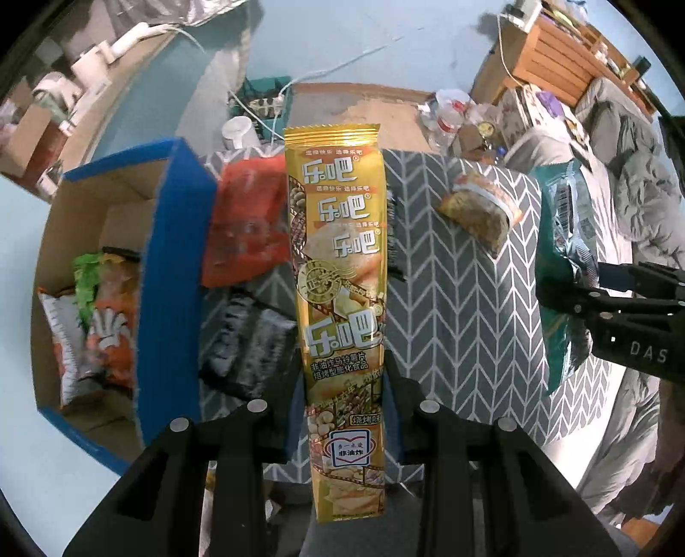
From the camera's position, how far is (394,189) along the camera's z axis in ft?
0.914

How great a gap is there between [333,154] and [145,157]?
0.222 m

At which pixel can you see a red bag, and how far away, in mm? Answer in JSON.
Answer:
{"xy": [244, 227], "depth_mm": 231}

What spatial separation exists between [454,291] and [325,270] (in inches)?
8.41

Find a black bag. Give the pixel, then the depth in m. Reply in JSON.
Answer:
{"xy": [248, 343], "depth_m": 0.222}

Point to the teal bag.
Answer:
[565, 240]

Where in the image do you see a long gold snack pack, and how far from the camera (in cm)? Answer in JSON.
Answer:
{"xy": [338, 266], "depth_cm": 9.3}

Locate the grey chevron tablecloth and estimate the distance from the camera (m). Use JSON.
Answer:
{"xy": [454, 309], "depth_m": 0.260}

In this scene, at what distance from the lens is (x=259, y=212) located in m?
0.234

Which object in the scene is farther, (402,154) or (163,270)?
(402,154)

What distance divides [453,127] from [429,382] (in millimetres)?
1064

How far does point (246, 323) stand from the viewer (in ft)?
0.728

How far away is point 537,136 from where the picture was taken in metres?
0.634

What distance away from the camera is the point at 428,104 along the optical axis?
109.7 centimetres

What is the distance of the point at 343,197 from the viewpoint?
9.2 cm

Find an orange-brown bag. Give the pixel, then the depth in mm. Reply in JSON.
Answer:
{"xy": [480, 210], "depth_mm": 239}

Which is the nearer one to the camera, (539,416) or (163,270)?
(163,270)

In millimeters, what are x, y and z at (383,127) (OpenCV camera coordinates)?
(209, -771, 1086)

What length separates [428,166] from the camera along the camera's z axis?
28.4cm

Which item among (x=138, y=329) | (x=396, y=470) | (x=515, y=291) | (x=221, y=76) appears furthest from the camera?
(x=221, y=76)

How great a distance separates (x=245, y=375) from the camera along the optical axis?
22.1cm

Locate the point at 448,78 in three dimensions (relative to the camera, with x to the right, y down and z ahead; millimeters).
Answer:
(554, -1067, 934)

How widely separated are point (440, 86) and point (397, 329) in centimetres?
140.4
